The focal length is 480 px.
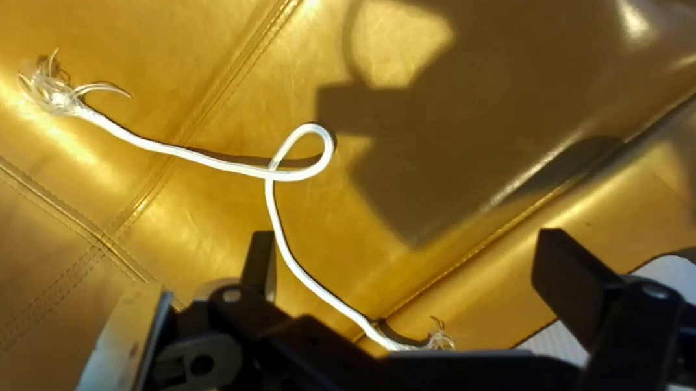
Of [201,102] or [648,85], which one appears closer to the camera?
[648,85]

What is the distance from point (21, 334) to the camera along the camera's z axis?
1.025 ft

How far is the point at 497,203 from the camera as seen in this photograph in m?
0.339

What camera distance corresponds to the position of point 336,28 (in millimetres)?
317

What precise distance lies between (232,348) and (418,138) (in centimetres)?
25.2

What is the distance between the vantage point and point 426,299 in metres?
0.372

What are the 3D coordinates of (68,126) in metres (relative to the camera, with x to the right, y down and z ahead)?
(-0.218, -0.054, 0.360)

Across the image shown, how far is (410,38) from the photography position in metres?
0.314

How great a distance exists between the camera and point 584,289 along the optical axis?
0.132 metres

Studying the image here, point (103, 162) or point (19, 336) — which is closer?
point (19, 336)

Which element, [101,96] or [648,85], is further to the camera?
[101,96]

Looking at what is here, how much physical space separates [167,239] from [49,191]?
0.103 m

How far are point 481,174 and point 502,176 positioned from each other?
14 mm

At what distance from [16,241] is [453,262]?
32.8 centimetres

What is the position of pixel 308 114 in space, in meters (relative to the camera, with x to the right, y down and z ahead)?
(-0.029, -0.058, 0.340)

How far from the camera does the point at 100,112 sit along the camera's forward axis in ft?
1.164

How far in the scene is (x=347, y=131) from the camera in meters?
0.340
